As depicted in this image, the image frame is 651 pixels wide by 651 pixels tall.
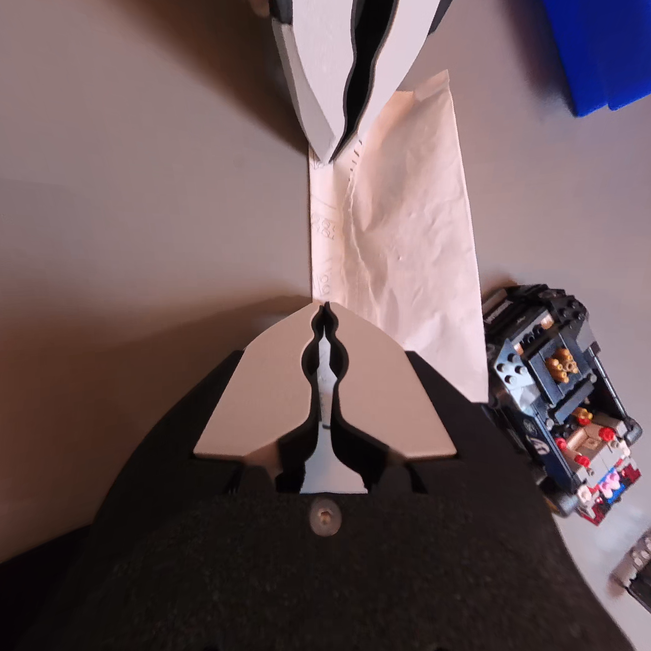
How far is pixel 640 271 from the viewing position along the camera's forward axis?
8.00 inches

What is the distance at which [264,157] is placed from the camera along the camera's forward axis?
135 millimetres

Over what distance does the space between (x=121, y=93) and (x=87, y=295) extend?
0.294 ft

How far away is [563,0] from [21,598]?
38.7 centimetres

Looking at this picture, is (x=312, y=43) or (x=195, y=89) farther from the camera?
(x=195, y=89)

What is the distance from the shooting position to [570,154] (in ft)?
0.595

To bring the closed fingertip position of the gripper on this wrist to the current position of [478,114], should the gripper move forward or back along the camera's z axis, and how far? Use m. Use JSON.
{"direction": "forward", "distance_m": 0.019}

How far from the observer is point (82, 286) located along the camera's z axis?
0.120m

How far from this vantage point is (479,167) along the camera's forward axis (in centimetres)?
16.5

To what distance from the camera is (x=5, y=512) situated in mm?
117

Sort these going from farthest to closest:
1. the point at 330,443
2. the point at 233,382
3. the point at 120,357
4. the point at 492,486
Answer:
the point at 330,443
the point at 120,357
the point at 233,382
the point at 492,486

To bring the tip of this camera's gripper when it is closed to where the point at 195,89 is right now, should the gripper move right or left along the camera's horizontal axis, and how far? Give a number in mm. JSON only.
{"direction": "left", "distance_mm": 60}

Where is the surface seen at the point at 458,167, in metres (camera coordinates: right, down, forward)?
(0.062, -0.074, 0.128)

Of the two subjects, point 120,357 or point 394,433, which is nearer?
point 394,433

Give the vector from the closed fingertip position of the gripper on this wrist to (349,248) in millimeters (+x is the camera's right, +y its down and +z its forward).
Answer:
(13, -34, 4)

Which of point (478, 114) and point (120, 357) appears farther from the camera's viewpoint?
point (478, 114)

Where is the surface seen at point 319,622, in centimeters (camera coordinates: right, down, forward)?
(-0.1, 4.2, 3.8)

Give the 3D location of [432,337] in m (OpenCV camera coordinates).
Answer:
(0.051, 0.006, 0.129)

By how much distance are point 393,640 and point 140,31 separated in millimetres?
210

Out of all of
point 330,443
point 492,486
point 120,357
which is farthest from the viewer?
point 330,443

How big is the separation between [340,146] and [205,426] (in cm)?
13.5

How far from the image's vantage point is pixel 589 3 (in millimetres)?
142

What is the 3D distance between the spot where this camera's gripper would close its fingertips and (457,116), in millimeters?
139

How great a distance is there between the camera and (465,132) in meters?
0.161

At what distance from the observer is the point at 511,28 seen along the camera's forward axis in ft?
0.540

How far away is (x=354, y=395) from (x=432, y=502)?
0.033m

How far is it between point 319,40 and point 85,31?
10.5 cm
